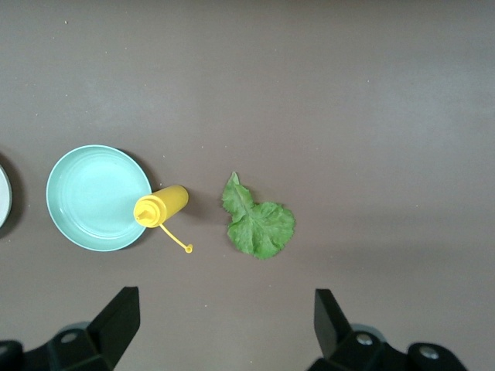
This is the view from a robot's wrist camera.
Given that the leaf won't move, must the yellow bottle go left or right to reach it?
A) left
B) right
B) right
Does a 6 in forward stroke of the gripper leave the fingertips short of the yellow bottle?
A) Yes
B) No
A) Yes
